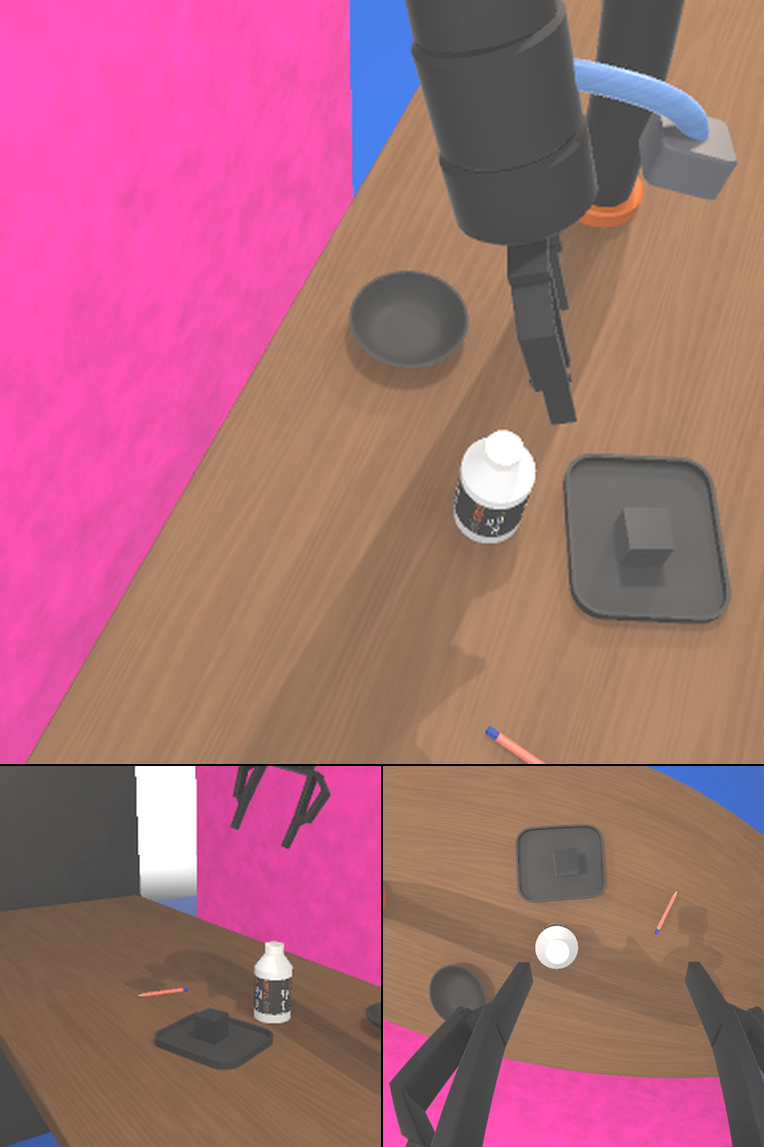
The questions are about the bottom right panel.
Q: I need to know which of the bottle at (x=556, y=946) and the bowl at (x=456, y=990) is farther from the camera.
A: My answer is the bowl.
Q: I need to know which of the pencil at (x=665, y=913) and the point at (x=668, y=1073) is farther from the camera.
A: My answer is the point at (x=668, y=1073).
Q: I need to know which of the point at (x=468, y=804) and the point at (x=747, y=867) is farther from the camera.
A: My answer is the point at (x=747, y=867).
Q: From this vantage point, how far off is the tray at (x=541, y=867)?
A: It's 39.6 cm away.
